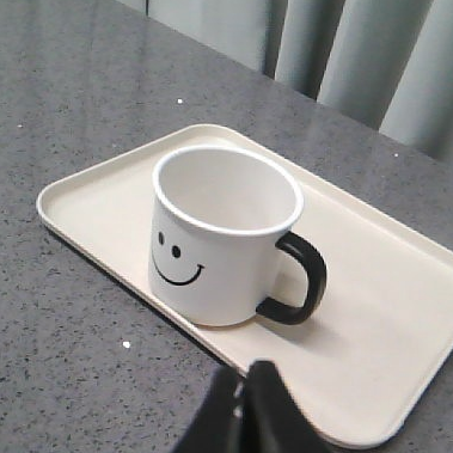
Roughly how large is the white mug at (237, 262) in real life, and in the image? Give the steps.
True size ≈ 11.4 cm
Edge pixels: (234, 323), (243, 149)
Size in pixels = √((243 - 234)² + (323 - 149)²) = 174 px
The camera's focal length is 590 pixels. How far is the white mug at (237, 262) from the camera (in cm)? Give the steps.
Distance = focal length × true size / size in pixels = 590 × 11.4 / 174 = 38.7 cm
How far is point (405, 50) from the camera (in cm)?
62.9
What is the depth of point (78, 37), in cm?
69.3
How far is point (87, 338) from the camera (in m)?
0.364
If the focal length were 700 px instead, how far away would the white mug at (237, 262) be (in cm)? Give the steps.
Distance = focal length × true size / size in pixels = 700 × 11.4 / 174 = 45.9 cm
